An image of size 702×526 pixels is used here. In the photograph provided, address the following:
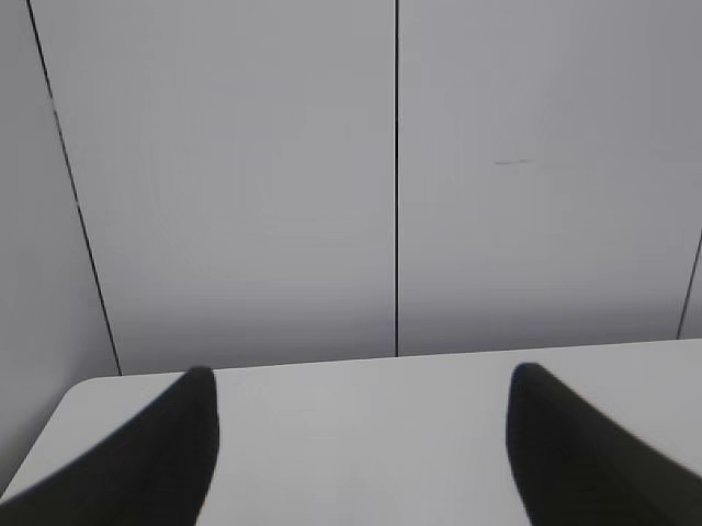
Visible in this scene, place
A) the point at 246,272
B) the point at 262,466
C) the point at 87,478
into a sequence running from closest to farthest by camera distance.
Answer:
the point at 87,478 → the point at 262,466 → the point at 246,272

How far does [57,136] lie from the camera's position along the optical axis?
636mm

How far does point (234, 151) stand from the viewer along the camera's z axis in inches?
25.75

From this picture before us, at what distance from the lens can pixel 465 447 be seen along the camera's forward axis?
54.6 centimetres

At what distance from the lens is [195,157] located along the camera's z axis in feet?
2.153

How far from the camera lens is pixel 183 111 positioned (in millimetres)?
633

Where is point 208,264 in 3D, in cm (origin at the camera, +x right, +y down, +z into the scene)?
(-18.9, 2.6, 71.9)

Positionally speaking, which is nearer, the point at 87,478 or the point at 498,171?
the point at 87,478

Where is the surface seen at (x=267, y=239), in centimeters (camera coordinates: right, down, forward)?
(-11.0, -0.8, 70.7)

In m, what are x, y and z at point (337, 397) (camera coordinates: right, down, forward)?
(-0.016, 0.176, 0.624)

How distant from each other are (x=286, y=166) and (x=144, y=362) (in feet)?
1.170

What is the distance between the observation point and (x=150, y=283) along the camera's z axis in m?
0.727

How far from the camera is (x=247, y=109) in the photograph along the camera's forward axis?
63.3 centimetres

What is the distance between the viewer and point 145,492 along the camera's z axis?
0.085 m

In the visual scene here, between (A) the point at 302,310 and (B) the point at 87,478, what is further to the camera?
(A) the point at 302,310

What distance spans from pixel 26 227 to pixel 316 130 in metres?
0.337

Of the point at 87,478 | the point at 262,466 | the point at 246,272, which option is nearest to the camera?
the point at 87,478

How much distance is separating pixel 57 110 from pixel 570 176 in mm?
622

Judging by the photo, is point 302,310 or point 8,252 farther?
point 302,310

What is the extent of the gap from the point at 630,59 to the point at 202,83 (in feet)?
1.618

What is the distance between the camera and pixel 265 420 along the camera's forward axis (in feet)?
1.952

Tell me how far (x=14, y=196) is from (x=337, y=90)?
0.365 metres

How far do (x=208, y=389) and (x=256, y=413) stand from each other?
52.0cm
